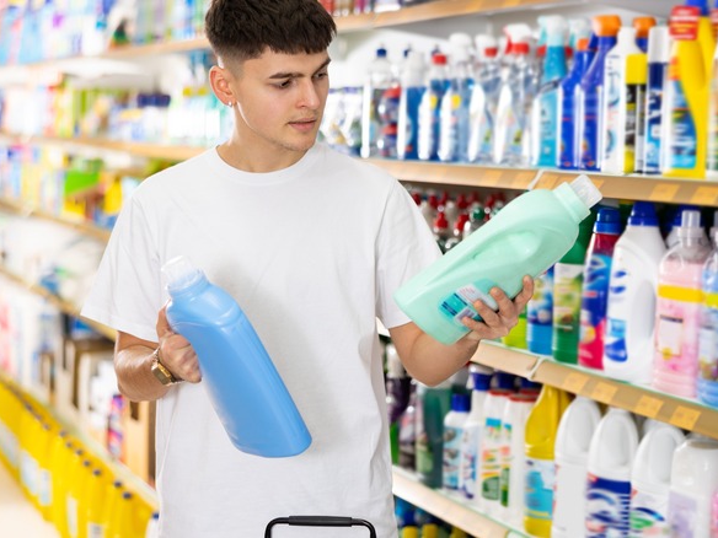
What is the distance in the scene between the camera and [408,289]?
5.67 feet

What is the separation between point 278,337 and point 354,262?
0.17m

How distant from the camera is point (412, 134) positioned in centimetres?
300

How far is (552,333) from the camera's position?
8.25 feet

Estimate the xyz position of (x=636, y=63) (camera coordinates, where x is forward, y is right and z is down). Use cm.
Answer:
(220, 52, -39)

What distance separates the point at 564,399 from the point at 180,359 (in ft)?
3.87

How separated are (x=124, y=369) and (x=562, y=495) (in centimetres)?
105

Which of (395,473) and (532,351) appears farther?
(395,473)

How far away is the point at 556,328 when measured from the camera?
2.47 m

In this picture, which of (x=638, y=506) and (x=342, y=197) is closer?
(x=342, y=197)

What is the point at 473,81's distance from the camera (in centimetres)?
282

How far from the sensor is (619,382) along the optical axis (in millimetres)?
2236

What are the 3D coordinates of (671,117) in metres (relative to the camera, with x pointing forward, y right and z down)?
(2.10, 0.56, -0.27)

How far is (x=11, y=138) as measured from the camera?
20.3 ft

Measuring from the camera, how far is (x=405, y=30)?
3343 millimetres

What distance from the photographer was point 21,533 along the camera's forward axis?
4809 millimetres

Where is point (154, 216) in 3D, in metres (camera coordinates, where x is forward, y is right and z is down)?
(1.87, -0.32, -0.08)

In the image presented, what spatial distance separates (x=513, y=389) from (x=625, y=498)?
1.67 feet

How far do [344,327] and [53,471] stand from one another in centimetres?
332

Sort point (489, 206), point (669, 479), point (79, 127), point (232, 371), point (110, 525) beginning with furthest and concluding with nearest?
1. point (79, 127)
2. point (110, 525)
3. point (489, 206)
4. point (669, 479)
5. point (232, 371)

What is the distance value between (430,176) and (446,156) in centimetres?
16

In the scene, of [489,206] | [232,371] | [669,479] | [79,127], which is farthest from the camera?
[79,127]

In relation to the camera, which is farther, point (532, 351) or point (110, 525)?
point (110, 525)
